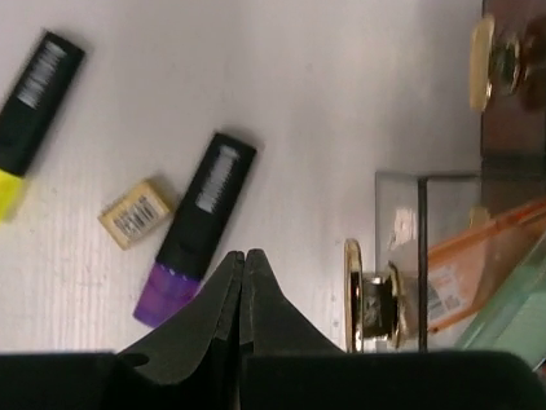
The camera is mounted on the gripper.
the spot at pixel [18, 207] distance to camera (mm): 272
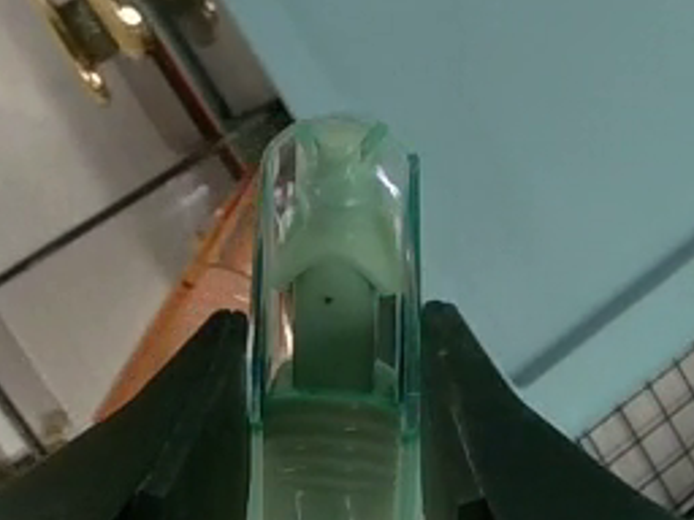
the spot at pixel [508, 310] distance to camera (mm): 196
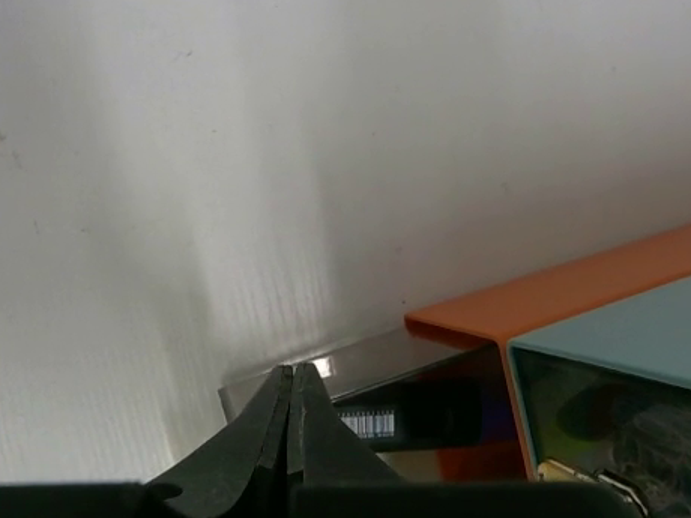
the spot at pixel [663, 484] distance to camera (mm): 124
